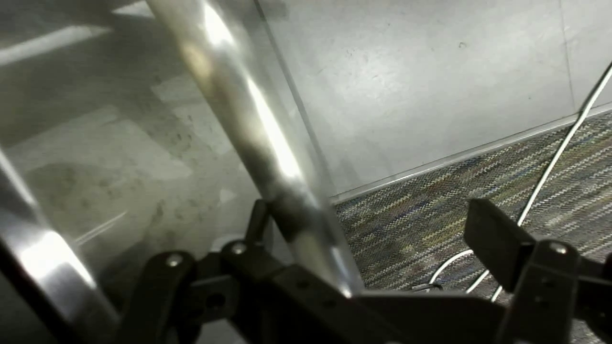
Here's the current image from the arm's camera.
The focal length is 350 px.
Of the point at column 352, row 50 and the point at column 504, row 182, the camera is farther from the point at column 504, row 182.
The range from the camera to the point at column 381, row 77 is 0.867 meters.
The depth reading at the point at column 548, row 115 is 0.910 meters.
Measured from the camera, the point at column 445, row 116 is 0.907 meters away.
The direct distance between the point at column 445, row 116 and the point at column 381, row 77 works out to 0.199 meters.
